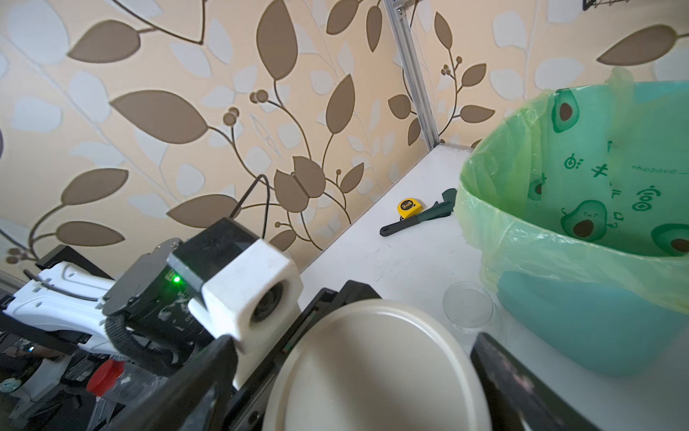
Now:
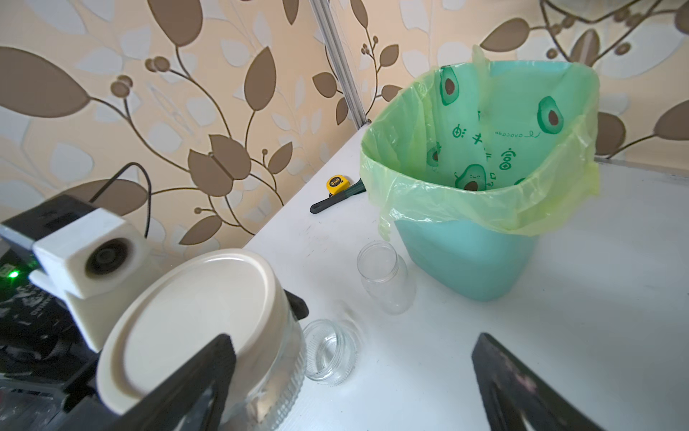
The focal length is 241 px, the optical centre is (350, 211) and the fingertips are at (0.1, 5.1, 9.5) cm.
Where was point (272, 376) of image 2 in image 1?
out of view
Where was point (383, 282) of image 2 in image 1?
[474, 331]
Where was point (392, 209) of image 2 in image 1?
[503, 258]
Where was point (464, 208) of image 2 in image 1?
[617, 272]
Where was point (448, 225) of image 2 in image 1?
[581, 285]
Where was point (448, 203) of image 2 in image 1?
[590, 262]
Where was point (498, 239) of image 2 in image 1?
[651, 311]
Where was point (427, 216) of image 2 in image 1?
[553, 273]
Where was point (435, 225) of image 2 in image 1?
[561, 282]
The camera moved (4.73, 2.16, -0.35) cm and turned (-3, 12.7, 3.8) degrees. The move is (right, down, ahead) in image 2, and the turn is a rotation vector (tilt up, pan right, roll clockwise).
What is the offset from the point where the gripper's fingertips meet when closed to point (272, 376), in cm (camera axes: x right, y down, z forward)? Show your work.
Same point in image 1: out of view, so can't triangulate
Estimated depth ≈ 11.7 cm
Right of the camera ≈ -3.8 cm
Down from the camera ≈ 7.5 cm
From the fingertips = (right, down, depth) - fingertips = (-3.8, 7.5, 11.7) - (0.1, 5.1, 9.5) = (-3.9, 2.4, 2.2) cm
Between the fingers? no
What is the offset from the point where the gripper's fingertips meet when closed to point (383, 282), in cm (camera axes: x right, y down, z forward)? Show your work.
Same point in image 1: (474, 331)
Lens distortion: small
Without the rotation = (474, 331) rotated by (3, -12.7, -3.8) degrees = (417, 301)
Shift in x = 417 - 383 = 34 px
Pixels from centre = 417 - 350 = 67 px
Depth = (focal length × move right - pixels from centre × move ahead) / shift = (241 × 4.73 - 67 × (-0.35)) / 34 = (1139.93 - (-23.45)) / 34 = 1163.38 / 34 = 34.2 cm
Right of the camera ≈ 4.7 cm
Down from the camera ≈ 9.4 cm
From the fingertips = (right, down, depth) - fingertips = (4.7, 9.4, 34.2) - (0.1, 5.1, 9.5) = (4.6, 4.3, 24.7) cm
Between the fingers? no
